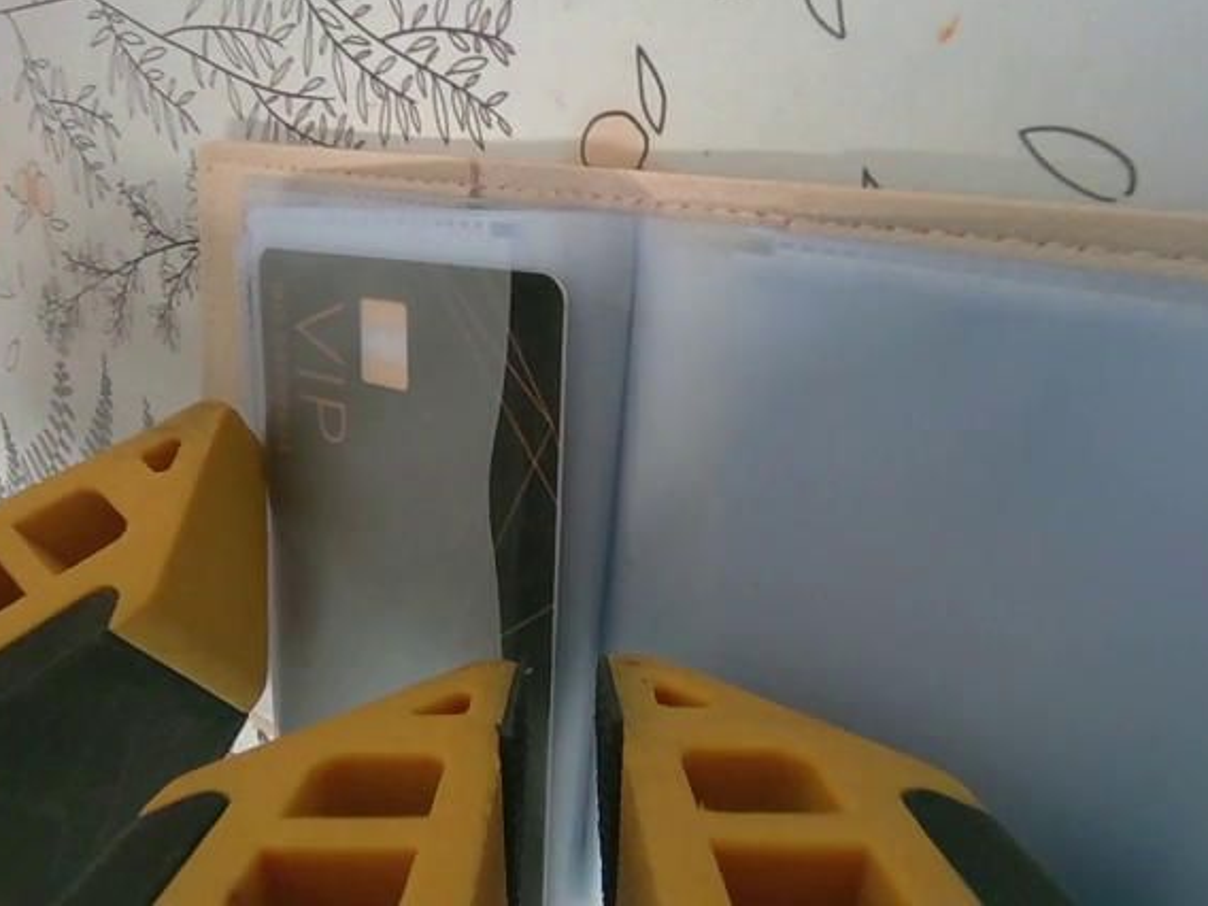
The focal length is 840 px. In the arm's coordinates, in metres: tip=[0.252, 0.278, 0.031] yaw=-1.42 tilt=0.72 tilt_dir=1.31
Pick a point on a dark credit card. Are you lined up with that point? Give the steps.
Dark credit card: at (407, 439)
Where the gripper would land if it went straight down: (642, 644)
Gap right in the picture ≈ -0.027 m
Gap up in the picture ≈ 0.025 m
Picture right, in the arm's axes = (cos(yaw), sin(yaw)) = (cos(-1.42), sin(-1.42)) = (0.150, -0.989)
Picture up, in the arm's axes = (-sin(yaw), cos(yaw)) = (0.989, 0.150)
Move = gap right × picture right + gap up × picture up = -0.027 × (0.150, -0.989) + 0.025 × (0.989, 0.150) = (0.021, 0.030) m
Target = tip + move = (0.252, 0.278) + (0.021, 0.030) = (0.273, 0.308) m
Distance to move = √(0.021² + 0.030²) = 0.037 m
Lined up (within 0.02 m)? 0.037 ≥ 0.02, so no
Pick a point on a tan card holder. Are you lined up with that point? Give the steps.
Tan card holder: at (768, 205)
Where the gripper would land if it went straight down: (642, 644)
Gap right in the picture ≈ 0.014 m
Gap up in the picture ≈ 0.053 m
Picture right, in the arm's axes = (cos(yaw), sin(yaw)) = (cos(-1.42), sin(-1.42)) = (0.150, -0.989)
Picture up, in the arm's axes = (-sin(yaw), cos(yaw)) = (0.989, 0.150)
Move = gap right × picture right + gap up × picture up = 0.014 × (0.150, -0.989) + 0.053 × (0.989, 0.150) = (0.055, -0.006) m
Target = tip + move = (0.252, 0.278) + (0.055, -0.006) = (0.307, 0.272) m
Distance to move = √(0.055² + (-0.006)²) = 0.055 m
Lined up (within 0.02 m)? 0.055 ≥ 0.02, so no
